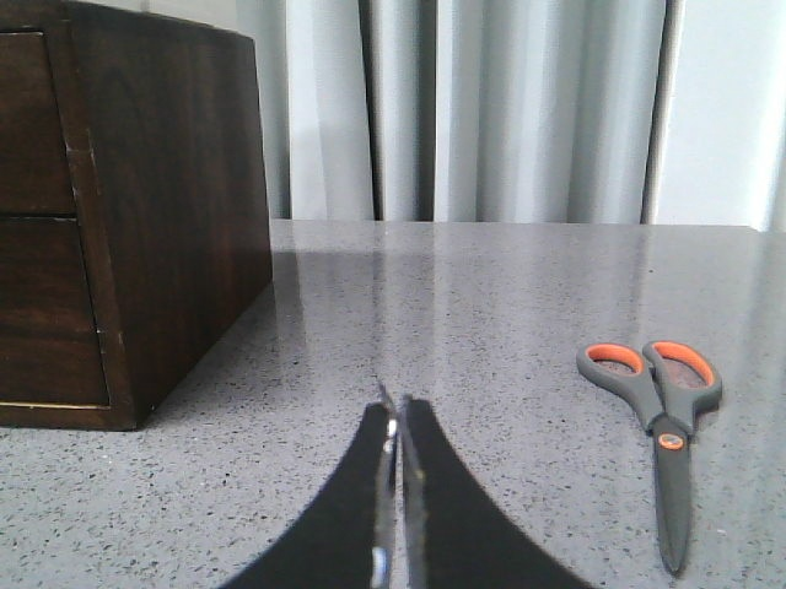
[request] I'm aiming for the scissors: left or right from here?
[reply] Right.
[request] Project the fingertip-to-scissors vector onto the approach axis: how long is it?
[reply] Approximately 16.3 cm.
